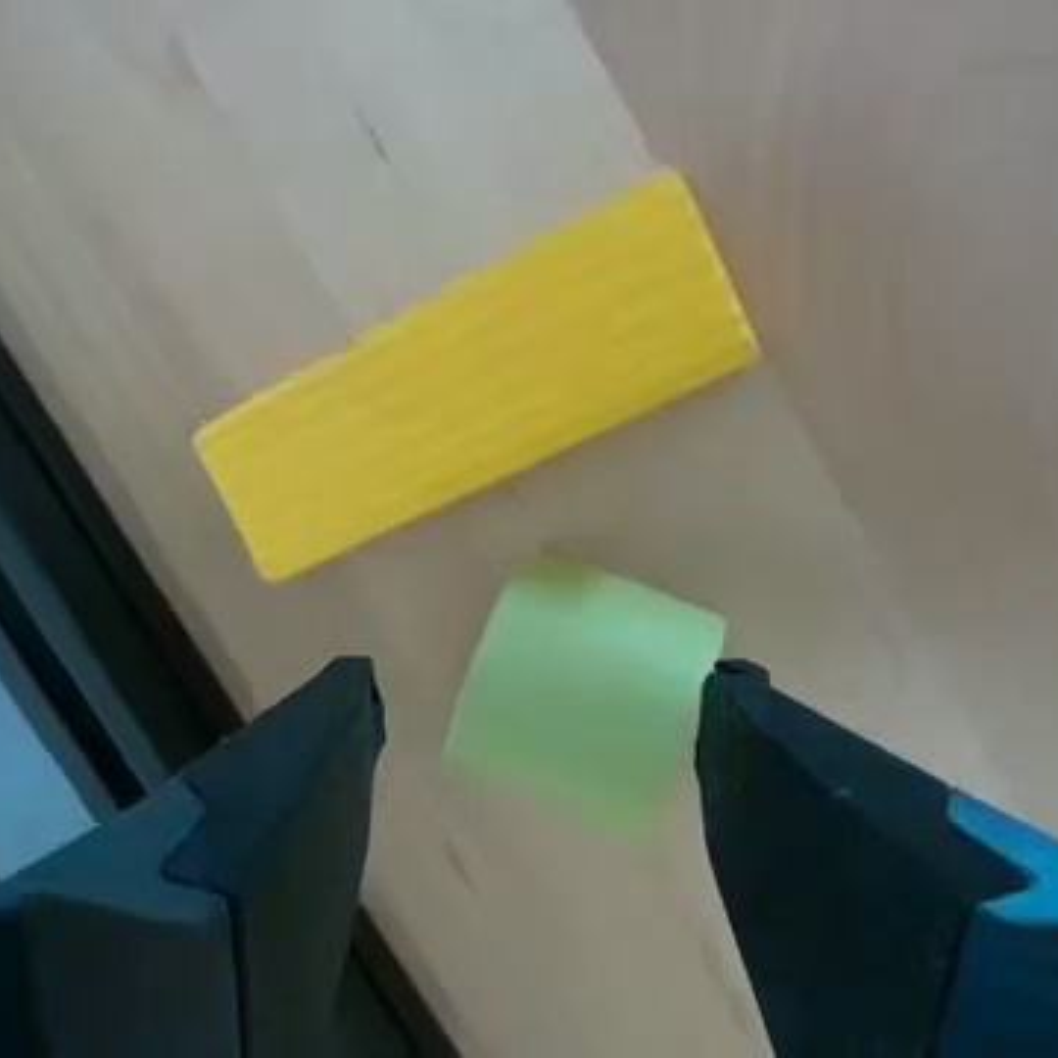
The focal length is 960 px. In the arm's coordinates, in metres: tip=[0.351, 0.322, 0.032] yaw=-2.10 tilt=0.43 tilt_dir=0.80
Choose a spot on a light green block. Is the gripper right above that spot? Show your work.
Light green block: pixel (580, 703)
Where the gripper would land: (590, 645)
Gap right in the image ≈ -0.002 m
Gap up in the image ≈ -0.009 m
Image right, in the arm's axes = (cos(yaw), sin(yaw)) = (cos(-2.10), sin(-2.10)) = (-0.505, -0.863)
Image up, in the arm's axes = (-sin(yaw), cos(yaw)) = (0.863, -0.505)
Move = gap right * image right + gap up * image up = -0.002 * (-0.505, -0.863) + (-0.009) * (0.863, -0.505) = (-0.007, 0.006) m
Goal = tip + move = (0.351, 0.322) + (-0.007, 0.006) = (0.344, 0.328) m
Length of the move = sqrt((-0.007)^2 + 0.006^2) = 0.009 m
Lined up (within 0.02 m)? 0.009 < 0.02, so yes
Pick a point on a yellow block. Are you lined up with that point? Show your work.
Yellow block: pixel (480, 412)
Where the gripper would land: (590, 645)
Gap right in the image ≈ -0.015 m
Gap up in the image ≈ 0.031 m
Image right, in the arm's axes = (cos(yaw), sin(yaw)) = (cos(-2.10), sin(-2.10)) = (-0.505, -0.863)
Image up, in the arm's axes = (-sin(yaw), cos(yaw)) = (0.863, -0.505)
Move = gap right * image right + gap up * image up = -0.015 * (-0.505, -0.863) + 0.031 * (0.863, -0.505) = (0.034, -0.003) m
Goal = tip + move = (0.351, 0.322) + (0.034, -0.003) = (0.385, 0.319) m
Length of the move = sqrt(0.034^2 + (-0.003)^2) = 0.034 m
Lined up (within 0.02 m)? 0.034 >= 0.02, so no
